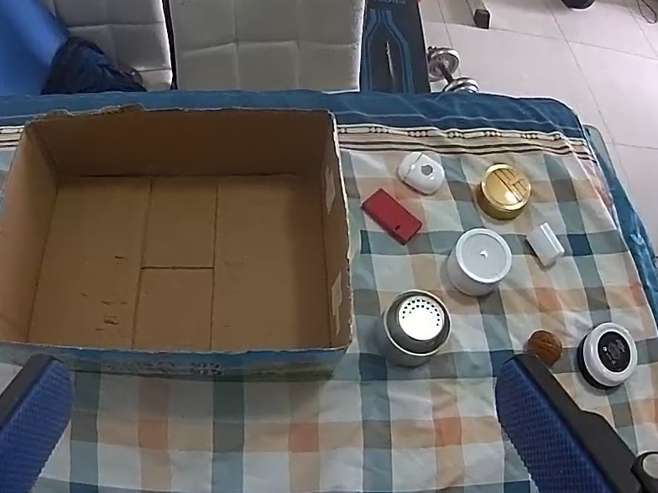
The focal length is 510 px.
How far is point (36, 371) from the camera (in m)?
0.10
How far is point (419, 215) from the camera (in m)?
0.57
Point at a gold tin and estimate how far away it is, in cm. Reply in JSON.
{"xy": [503, 191], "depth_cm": 56.5}
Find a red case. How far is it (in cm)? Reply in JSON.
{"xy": [391, 216], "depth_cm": 56.5}
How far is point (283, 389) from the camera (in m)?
0.46
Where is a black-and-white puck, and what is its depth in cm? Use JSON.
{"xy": [608, 356], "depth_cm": 44.9}
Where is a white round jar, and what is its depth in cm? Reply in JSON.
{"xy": [479, 262], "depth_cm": 50.5}
